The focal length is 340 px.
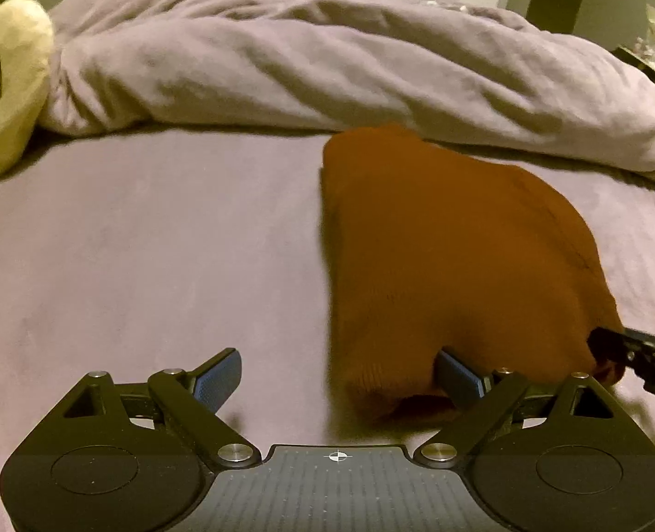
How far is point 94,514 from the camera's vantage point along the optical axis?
3.6 cm

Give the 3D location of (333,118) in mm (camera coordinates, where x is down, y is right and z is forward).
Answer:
(-166, 6, 363)

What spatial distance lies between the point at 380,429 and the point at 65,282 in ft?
0.906

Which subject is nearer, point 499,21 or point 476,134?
point 476,134

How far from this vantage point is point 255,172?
0.333 meters

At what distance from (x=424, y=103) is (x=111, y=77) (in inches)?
15.42

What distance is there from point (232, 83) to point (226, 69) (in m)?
0.021

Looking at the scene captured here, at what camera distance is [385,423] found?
0.631 feet

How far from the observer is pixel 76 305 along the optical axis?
0.733 ft

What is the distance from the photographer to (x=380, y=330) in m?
0.154

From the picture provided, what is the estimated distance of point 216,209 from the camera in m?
0.299

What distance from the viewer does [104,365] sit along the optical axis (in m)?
0.198

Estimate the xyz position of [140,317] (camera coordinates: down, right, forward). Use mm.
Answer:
(37, -138, 225)

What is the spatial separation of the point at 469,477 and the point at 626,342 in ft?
0.540

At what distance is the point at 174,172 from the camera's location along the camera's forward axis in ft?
1.084

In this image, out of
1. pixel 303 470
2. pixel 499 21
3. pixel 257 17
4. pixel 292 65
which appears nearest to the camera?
pixel 303 470

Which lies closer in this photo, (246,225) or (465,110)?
(246,225)

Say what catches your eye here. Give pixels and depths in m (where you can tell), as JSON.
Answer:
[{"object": "bunched lilac duvet", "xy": [336, 67], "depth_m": 0.341}, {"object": "rust-orange knit garment", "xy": [451, 260]}, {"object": "lilac bed sheet", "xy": [151, 265], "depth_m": 0.255}]
